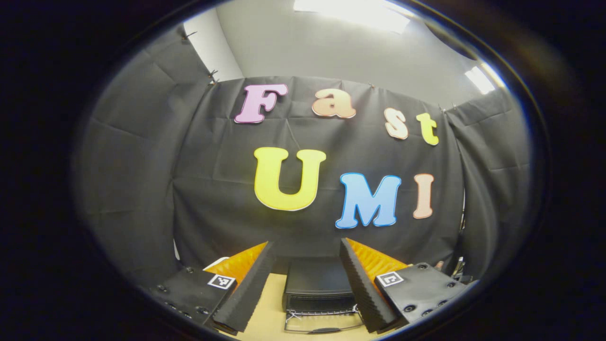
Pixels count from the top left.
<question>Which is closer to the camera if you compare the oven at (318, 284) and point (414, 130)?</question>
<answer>Looks like the oven at (318, 284).</answer>
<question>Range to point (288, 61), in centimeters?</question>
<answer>Close to 184.5 centimeters.</answer>
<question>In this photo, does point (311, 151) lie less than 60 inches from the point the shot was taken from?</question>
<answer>Yes</answer>
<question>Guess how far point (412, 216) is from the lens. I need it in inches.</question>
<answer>Roughly 27.2 inches from the viewpoint.</answer>
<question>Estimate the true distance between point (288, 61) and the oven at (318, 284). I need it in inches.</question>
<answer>~116.0 inches</answer>
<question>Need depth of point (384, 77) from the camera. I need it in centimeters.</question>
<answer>175.3 centimeters or so.</answer>
